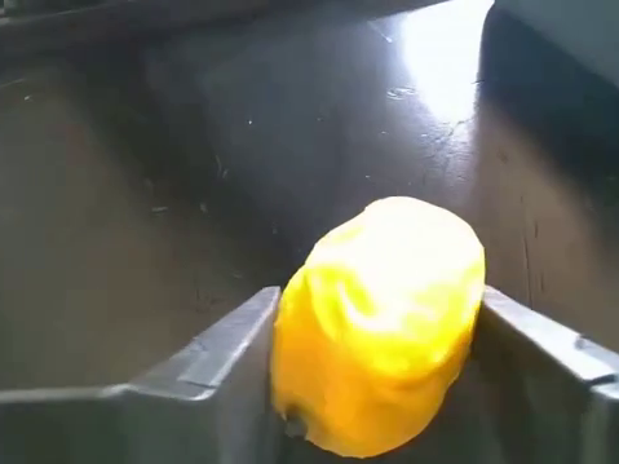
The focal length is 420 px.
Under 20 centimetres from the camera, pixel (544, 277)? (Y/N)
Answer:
Y
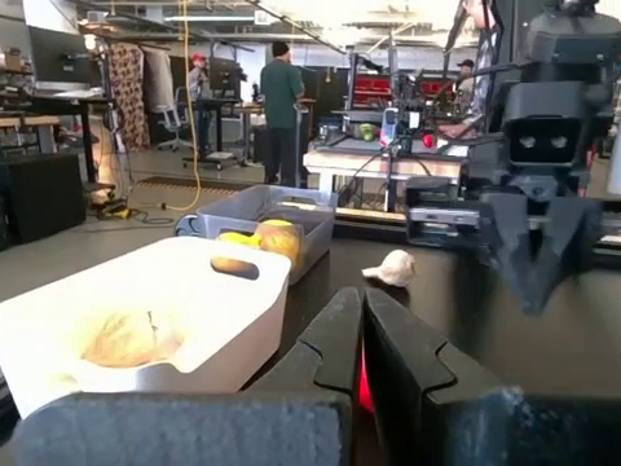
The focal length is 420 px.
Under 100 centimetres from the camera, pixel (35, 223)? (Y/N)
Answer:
N
